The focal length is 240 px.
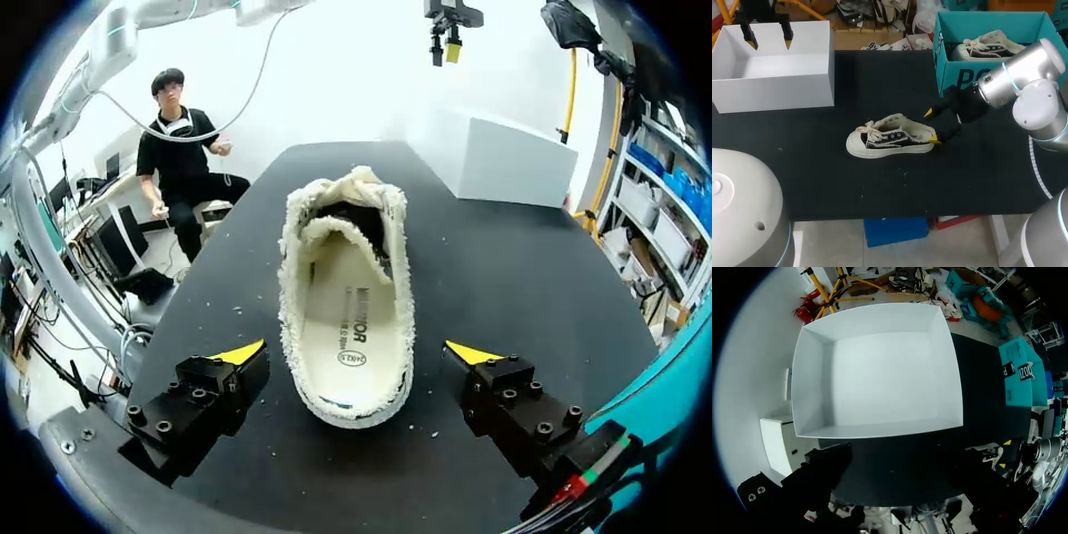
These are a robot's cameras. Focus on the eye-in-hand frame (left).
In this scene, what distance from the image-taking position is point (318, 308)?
0.164 meters

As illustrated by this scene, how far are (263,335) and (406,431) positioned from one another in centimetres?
13.5

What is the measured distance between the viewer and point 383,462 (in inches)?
4.23

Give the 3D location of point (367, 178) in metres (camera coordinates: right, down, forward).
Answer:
(0.011, -0.079, 0.208)

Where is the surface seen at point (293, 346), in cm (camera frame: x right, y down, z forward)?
(-3.5, 4.7, 12.4)

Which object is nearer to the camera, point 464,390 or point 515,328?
point 464,390

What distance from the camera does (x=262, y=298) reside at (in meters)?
0.211

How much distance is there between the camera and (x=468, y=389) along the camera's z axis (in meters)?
0.069

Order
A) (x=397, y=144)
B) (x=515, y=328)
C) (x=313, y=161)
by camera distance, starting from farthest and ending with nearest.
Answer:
(x=397, y=144) > (x=313, y=161) > (x=515, y=328)

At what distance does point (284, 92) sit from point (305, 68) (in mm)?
223

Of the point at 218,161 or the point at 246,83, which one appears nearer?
the point at 246,83

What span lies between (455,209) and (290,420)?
0.338 m

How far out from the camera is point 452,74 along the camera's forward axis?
3.057ft

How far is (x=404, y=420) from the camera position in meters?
0.129

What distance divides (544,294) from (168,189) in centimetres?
149.1

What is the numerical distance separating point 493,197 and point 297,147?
558mm

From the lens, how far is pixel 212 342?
0.171 meters

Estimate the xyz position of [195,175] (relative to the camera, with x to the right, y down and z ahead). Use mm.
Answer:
(-891, -490, 1014)

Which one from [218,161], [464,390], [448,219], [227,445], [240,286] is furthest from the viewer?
[218,161]

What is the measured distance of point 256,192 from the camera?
39.9 cm

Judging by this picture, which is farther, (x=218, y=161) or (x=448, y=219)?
(x=218, y=161)

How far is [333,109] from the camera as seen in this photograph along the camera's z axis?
1312mm

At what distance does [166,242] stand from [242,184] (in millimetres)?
1127
